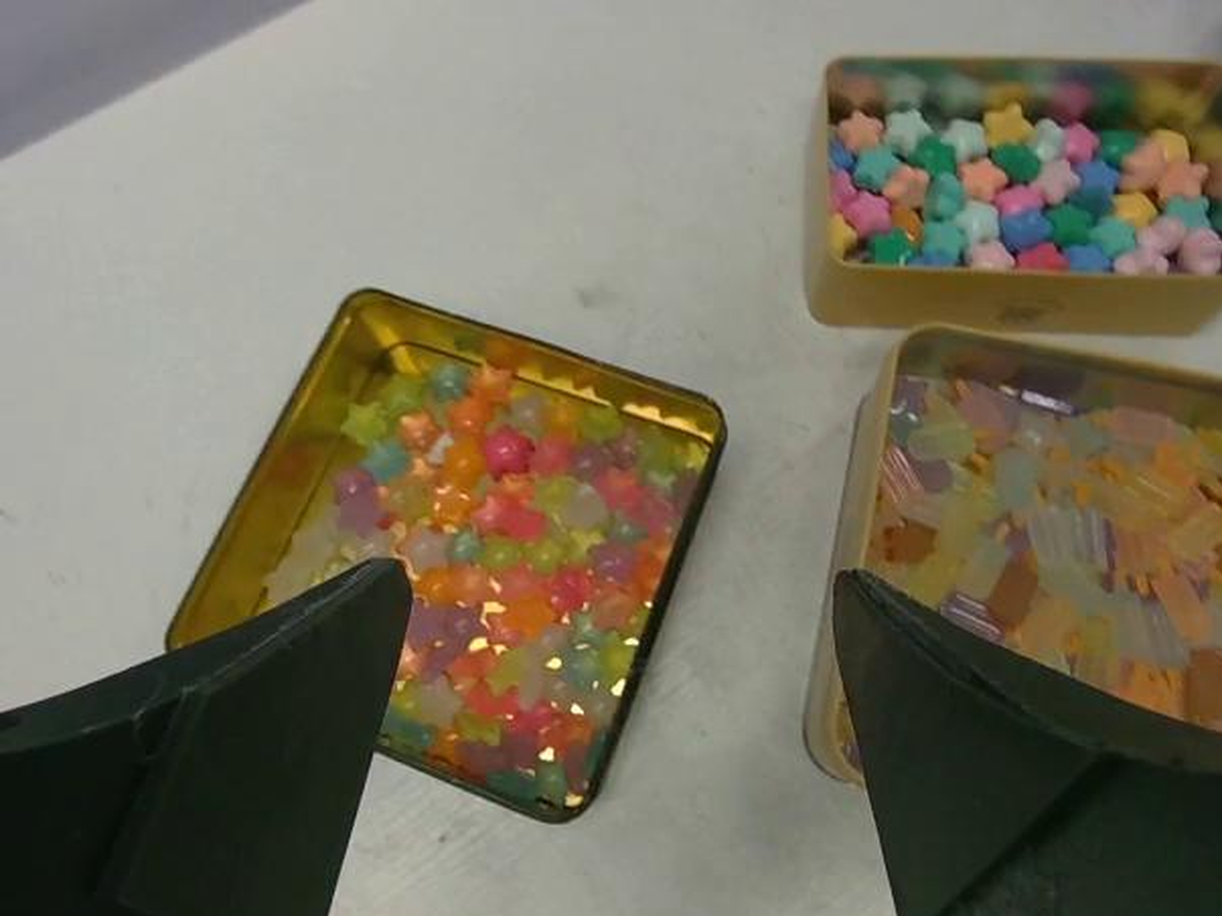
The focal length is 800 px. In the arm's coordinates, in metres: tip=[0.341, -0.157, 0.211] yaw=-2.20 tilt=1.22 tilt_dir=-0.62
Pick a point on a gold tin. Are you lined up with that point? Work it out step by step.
Gold tin: pixel (1196, 100)
Going straight down, the gripper lands at: (651, 690)
Gap right in the image: about 0.262 m
Gap up in the image: about 0.276 m
Image right, in the arm's axes = (cos(yaw), sin(yaw)) = (cos(-2.20), sin(-2.20)) = (-0.589, -0.808)
Image up, in the arm's axes = (-sin(yaw), cos(yaw)) = (0.808, -0.589)
Move = gap right * image right + gap up * image up = 0.262 * (-0.589, -0.808) + 0.276 * (0.808, -0.589) = (0.069, -0.374) m
Goal = tip + move = (0.341, -0.157) + (0.069, -0.374) = (0.410, -0.531) m
Distance to move = sqrt(0.069^2 + (-0.374)^2) = 0.380 m
Lined up (within 0.02 m)? 0.380 >= 0.02, so no
